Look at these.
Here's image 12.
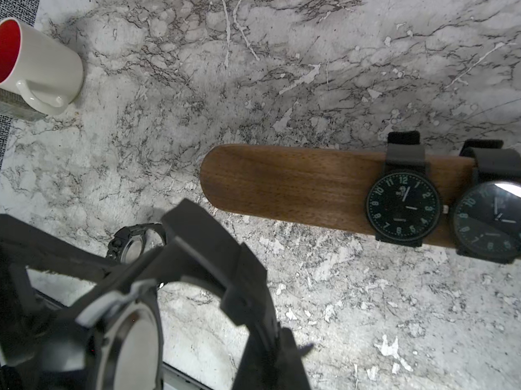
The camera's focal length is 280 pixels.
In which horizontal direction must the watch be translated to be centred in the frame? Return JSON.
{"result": "left"}
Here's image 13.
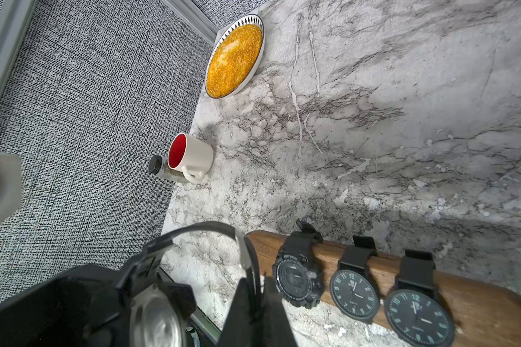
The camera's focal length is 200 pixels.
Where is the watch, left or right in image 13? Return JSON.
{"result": "right"}
